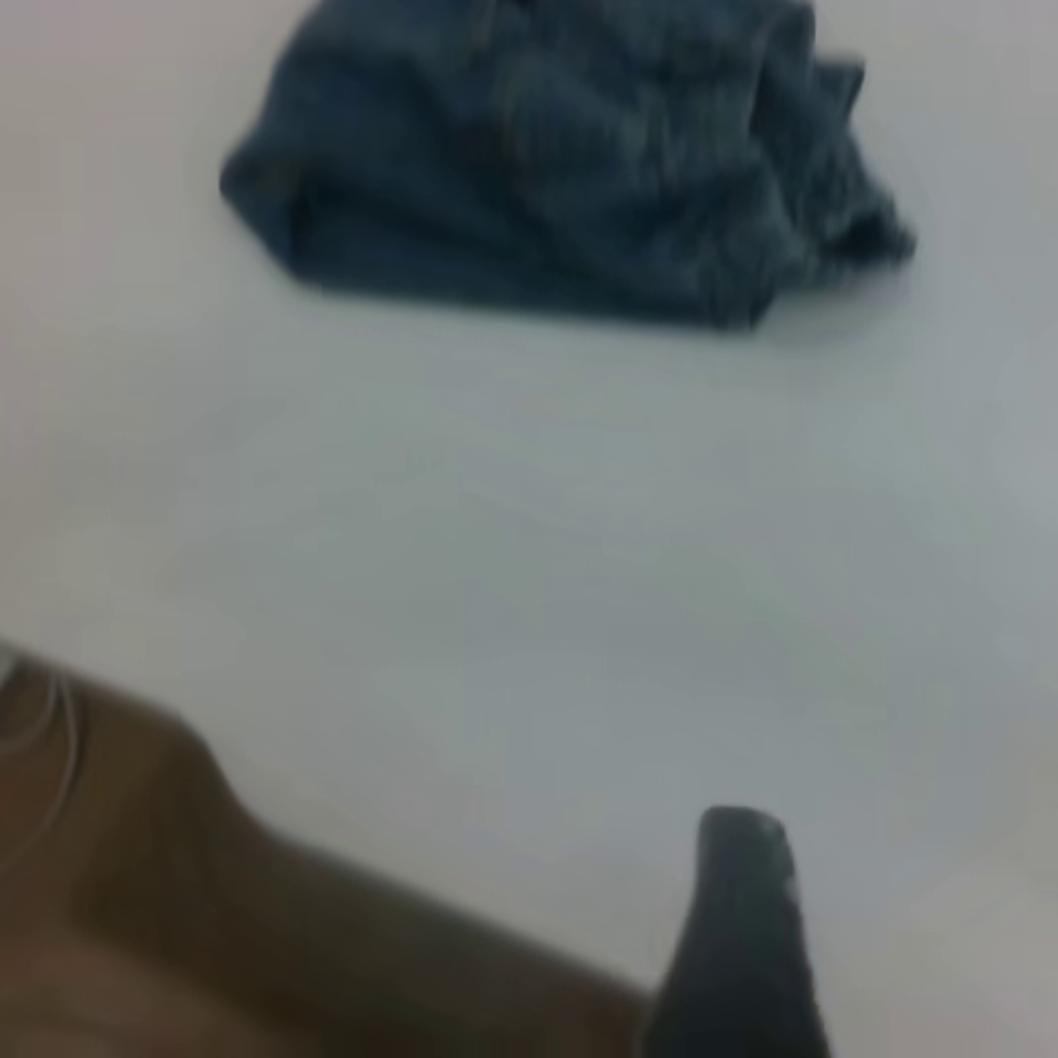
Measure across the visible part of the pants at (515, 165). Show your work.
Physical span ≈ 28.0 cm
Edge pixels: (225, 165), (862, 165)
Apparent span = 862 - 225 = 637 px
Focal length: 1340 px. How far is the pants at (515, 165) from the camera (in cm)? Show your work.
Depth = focal length * physical span / apparent span = 1340 * 28.0 / 637 = 58.9 cm
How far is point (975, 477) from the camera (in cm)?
53.1
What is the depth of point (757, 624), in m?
0.499
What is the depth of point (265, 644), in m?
0.502
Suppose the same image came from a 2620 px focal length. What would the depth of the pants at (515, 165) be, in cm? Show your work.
Depth = focal length * physical span / apparent span = 2620 * 28.0 / 637 = 115.2 cm
